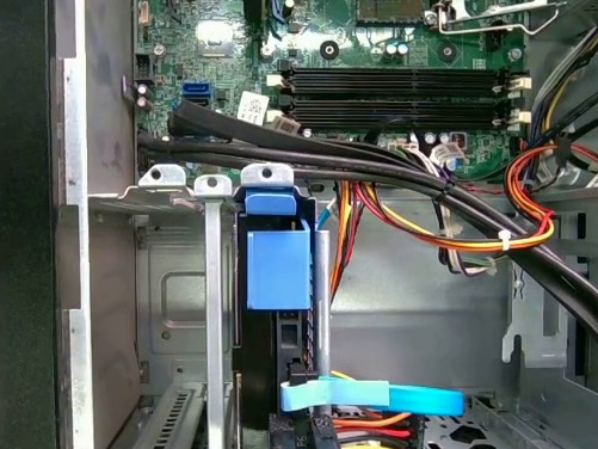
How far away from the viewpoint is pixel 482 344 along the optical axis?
12.79 inches

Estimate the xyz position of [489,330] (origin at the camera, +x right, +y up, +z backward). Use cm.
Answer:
(13.0, -7.2, -32.5)

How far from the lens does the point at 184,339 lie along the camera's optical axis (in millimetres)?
303

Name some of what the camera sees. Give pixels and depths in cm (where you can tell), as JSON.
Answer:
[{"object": "flat blue data cable", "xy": [368, 395]}, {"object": "metal dividers", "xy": [213, 315], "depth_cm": 15.4}, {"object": "disk", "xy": [278, 303], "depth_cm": 15.3}]

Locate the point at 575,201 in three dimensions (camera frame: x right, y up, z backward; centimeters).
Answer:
(14.9, 1.2, -26.3)

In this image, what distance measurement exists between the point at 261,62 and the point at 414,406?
0.735ft

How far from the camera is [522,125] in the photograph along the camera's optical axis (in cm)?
31.1

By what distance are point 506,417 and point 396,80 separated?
0.732 feet

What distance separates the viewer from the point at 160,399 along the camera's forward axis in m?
0.295

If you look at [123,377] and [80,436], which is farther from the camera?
[123,377]

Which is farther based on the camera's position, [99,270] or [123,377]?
[123,377]

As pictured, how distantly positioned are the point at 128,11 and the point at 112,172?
111mm

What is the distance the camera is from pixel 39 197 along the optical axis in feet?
0.437

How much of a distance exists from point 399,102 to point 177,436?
0.229 meters

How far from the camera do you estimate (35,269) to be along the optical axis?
0.132 m

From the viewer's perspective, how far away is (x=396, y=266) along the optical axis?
1.056 ft

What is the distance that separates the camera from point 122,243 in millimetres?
268
